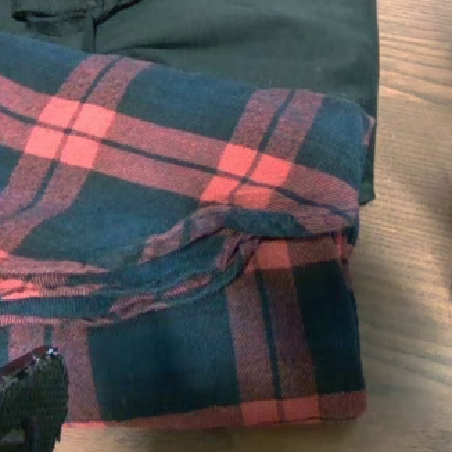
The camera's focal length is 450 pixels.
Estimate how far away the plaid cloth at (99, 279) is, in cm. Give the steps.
True size ≈ 15.4 cm
Opposite edges: (99, 56), (99, 423)
Apparent size = 423 - 56 = 367 px
Distance = focal length × true size / apparent size = 450 × 15.4 / 367 = 18.9 cm
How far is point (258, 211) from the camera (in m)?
0.174
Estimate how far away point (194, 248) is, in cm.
17.1
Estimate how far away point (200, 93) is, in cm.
19.6
